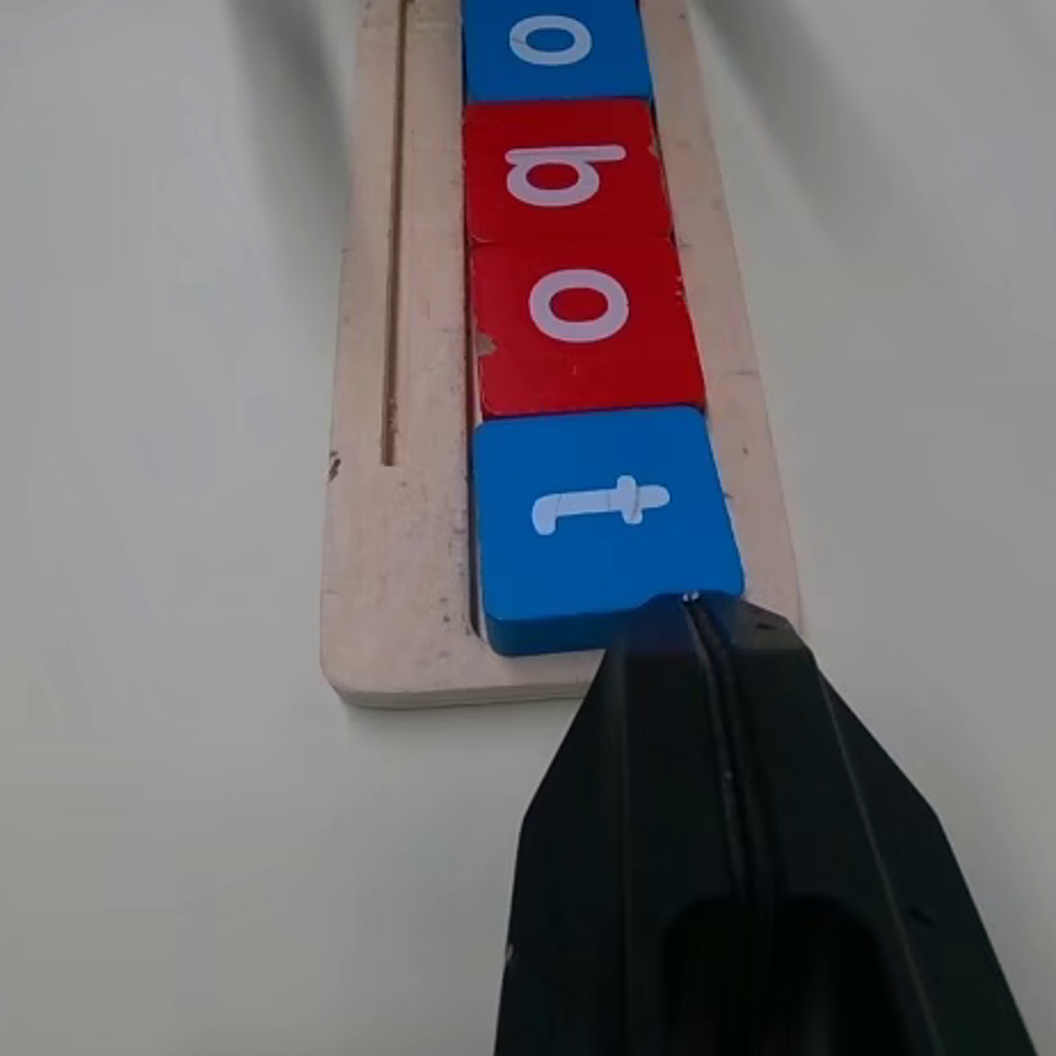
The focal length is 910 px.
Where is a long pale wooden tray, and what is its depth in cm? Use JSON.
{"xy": [401, 609], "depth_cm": 11.7}
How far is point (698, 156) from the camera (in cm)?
15.4
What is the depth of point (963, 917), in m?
0.061
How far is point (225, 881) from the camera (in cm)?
10.8
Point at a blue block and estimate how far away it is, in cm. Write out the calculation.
Location: (636, 529)
Endpoints: (479, 540), (730, 519)
Apparent span = √((730 − 479)² + (540 − 519)²) = 252 px
True span ≈ 3.2 cm
Distance = focal length × true span / apparent span = 910 × 3.2 / 252 = 11.6 cm
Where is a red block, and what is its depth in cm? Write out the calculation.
Location: (584, 328)
Endpoints: (475, 331), (688, 322)
Apparent span = √((688 − 475)² + (331 − 322)²) = 213 px
True span ≈ 3.0 cm
Distance = focal length × true span / apparent span = 910 × 3.0 / 213 = 12.8 cm
